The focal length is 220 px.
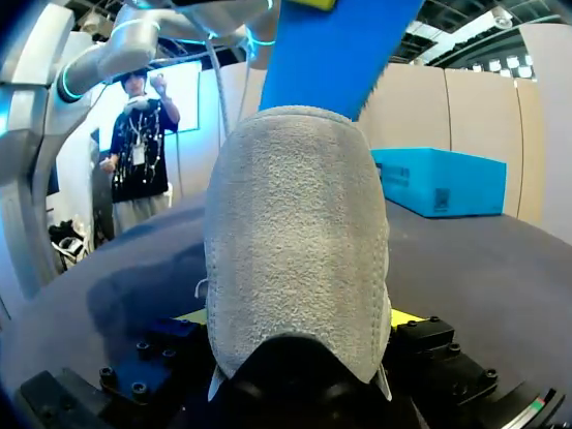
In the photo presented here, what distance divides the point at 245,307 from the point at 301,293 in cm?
1.9

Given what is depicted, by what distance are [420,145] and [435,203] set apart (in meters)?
1.730

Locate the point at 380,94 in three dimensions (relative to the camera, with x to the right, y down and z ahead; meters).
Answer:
(0.850, -1.136, 1.670)

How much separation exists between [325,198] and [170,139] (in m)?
1.903

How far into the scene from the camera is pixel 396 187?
0.491 metres

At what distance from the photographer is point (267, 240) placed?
69 mm

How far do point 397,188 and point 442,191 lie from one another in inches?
5.44

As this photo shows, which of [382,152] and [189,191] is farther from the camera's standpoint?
[189,191]

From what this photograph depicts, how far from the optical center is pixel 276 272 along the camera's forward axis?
2.62 inches

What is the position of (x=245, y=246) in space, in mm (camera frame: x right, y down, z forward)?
(-13, 10, 71)

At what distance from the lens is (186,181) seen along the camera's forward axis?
1.729m

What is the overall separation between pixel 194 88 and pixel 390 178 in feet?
5.724

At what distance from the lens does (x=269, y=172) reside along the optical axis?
74 millimetres

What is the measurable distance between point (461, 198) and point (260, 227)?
19.00 inches

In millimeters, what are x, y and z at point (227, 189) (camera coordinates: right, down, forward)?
(-21, -9, 77)

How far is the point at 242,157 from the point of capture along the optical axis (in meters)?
0.077

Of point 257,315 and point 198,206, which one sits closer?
point 257,315

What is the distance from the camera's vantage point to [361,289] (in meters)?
0.066

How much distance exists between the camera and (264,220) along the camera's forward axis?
0.233 feet

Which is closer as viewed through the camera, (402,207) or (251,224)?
(251,224)

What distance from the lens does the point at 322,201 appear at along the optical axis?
72 mm

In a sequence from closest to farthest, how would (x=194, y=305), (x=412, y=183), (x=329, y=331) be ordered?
(x=329, y=331)
(x=194, y=305)
(x=412, y=183)

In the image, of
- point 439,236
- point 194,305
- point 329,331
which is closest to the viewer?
point 329,331
